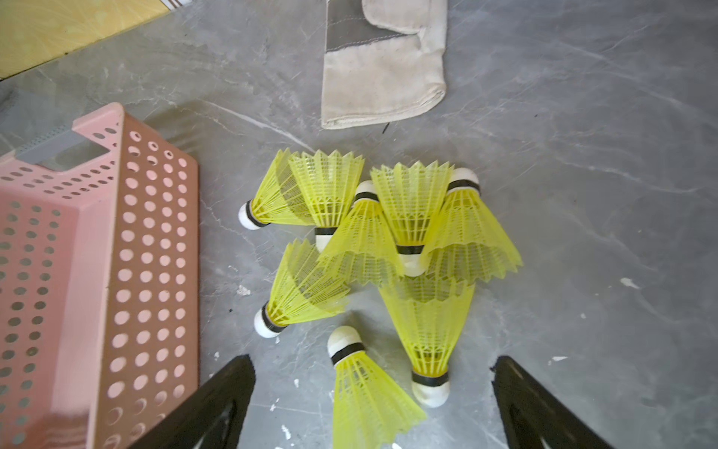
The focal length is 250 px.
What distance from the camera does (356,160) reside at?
0.21 m

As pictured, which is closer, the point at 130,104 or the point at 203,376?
the point at 203,376

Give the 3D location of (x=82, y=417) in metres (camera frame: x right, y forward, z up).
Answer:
(-0.294, 0.261, -0.183)

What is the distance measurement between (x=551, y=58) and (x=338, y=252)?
24.5 cm

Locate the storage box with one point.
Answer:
[151, 249]

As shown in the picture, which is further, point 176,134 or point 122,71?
point 122,71

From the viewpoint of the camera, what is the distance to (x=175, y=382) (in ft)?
0.70

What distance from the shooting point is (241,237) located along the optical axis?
0.26 m

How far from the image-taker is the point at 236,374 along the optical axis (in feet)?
0.28

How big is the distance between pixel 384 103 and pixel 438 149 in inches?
2.73

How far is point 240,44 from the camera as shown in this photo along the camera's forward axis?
33.4 cm

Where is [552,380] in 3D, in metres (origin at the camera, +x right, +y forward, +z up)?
(0.127, 0.173, -0.098)

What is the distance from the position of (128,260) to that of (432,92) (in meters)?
0.28

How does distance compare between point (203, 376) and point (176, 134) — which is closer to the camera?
point (203, 376)

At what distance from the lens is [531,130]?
0.704 ft

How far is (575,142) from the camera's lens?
0.20 meters

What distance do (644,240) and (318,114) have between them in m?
0.29

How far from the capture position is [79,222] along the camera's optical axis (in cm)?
32.2
